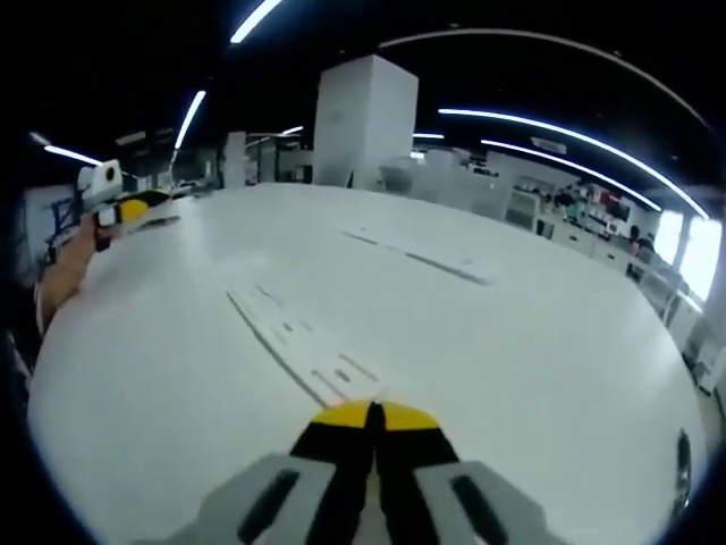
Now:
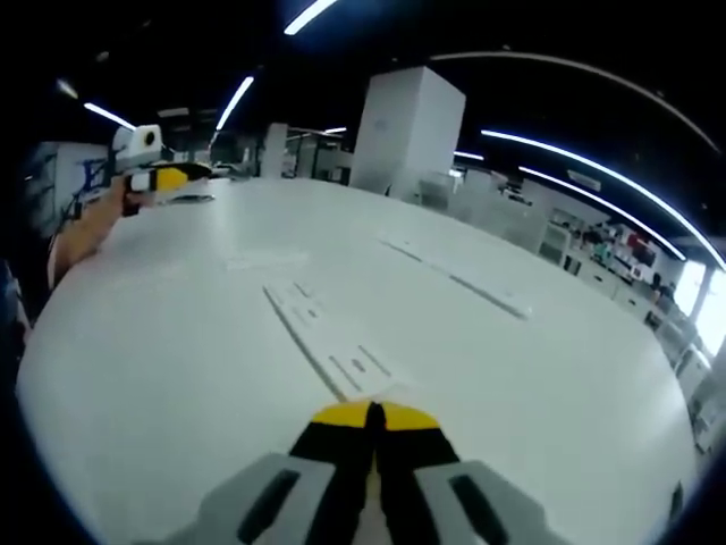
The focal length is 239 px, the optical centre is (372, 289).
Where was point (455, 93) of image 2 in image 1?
[407, 77]
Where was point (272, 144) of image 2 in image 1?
[232, 154]
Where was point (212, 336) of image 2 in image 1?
[192, 352]
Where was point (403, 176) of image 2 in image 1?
[364, 165]
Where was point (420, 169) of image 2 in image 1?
[381, 156]
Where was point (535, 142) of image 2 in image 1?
[495, 114]
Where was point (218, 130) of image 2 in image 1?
[177, 148]
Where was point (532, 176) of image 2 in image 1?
[496, 147]
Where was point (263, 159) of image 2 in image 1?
[225, 170]
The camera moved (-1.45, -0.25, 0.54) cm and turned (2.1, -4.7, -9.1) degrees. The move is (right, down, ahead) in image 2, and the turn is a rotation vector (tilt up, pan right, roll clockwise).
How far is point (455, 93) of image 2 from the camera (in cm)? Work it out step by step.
Same point in image 1: (407, 77)
Lens distortion: too large to triangulate
Depth: about 232.9 cm
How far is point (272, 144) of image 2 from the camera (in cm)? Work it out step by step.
Same point in image 1: (232, 154)
Lens distortion: too large to triangulate
Depth: about 449.4 cm
